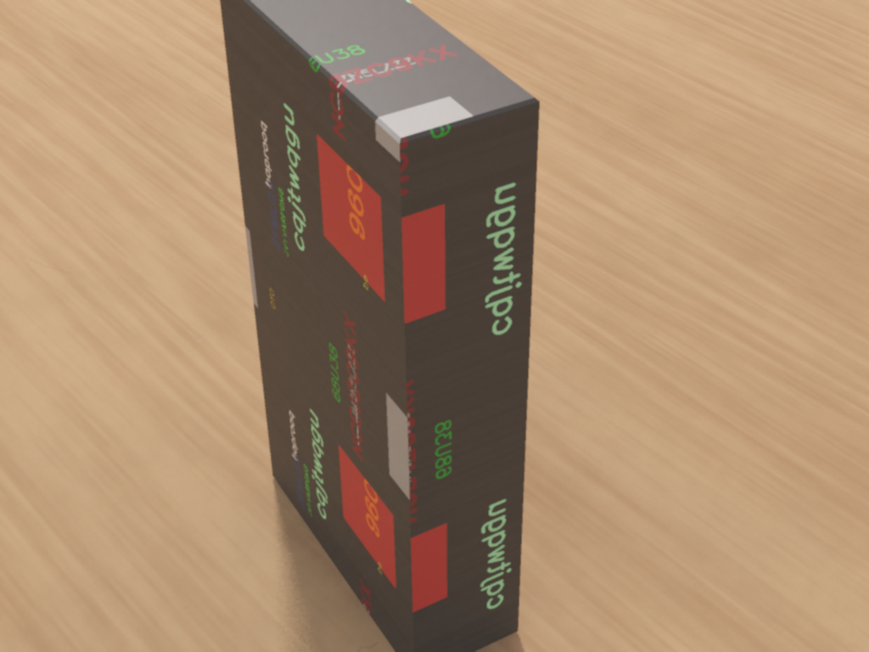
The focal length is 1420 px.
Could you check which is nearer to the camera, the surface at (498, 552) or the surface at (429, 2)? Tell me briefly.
The nearer one is the surface at (498, 552).
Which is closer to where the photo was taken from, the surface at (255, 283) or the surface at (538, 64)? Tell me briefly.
the surface at (255, 283)
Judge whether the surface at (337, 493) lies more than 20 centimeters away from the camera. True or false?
true
